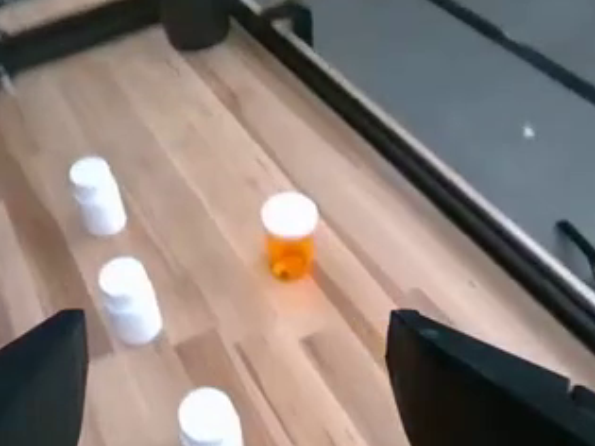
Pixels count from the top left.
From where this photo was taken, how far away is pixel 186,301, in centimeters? Its depth is about 52.1 centimeters.
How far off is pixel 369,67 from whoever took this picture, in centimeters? It's roughly 221.8 centimeters from the lens.
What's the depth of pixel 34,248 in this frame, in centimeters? That's 55.9 centimeters.
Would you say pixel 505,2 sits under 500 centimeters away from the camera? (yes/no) Yes
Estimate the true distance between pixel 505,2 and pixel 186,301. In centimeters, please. About 232.0 centimeters, straight-line.
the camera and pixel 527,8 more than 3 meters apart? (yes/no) No
